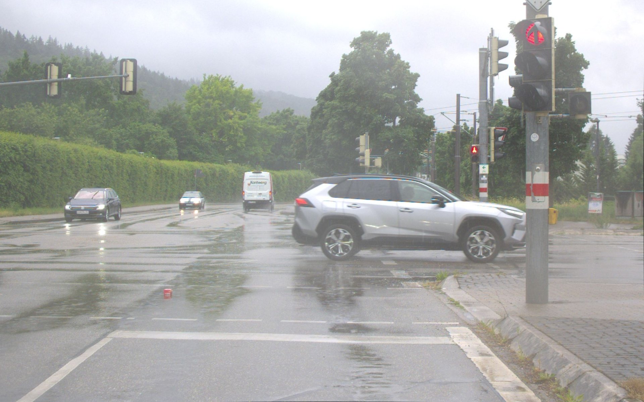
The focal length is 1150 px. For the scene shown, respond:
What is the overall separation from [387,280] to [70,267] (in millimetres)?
5925

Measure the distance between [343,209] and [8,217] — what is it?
31461mm

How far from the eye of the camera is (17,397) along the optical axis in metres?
8.24

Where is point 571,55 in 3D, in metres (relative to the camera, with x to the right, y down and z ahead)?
(10.98, -6.18, 50.27)

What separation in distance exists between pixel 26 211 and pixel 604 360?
157ft

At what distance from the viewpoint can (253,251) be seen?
22.3m

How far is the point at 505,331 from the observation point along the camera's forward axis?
11463mm

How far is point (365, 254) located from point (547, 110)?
1248 inches

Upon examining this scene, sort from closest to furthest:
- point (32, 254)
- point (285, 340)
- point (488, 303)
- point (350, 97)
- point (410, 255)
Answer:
point (285, 340)
point (488, 303)
point (410, 255)
point (32, 254)
point (350, 97)

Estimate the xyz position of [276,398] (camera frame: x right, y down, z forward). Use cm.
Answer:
(-30, 142, 812)

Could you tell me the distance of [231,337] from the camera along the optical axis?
1121cm

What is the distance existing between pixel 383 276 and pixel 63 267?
599 centimetres

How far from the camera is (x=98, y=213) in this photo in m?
49.5

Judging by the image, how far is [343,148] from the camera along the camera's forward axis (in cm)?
6985

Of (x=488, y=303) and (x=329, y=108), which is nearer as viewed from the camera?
(x=488, y=303)

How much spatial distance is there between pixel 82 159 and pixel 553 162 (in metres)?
29.4

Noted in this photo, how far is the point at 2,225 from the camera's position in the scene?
4584 cm

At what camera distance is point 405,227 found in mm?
21838

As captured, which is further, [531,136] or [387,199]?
[531,136]

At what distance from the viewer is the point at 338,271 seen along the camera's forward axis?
22023mm

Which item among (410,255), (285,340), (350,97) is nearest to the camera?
(285,340)

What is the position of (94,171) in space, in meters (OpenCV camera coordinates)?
(-14.02, -1.58, 71.57)

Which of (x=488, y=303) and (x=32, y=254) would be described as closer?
(x=488, y=303)
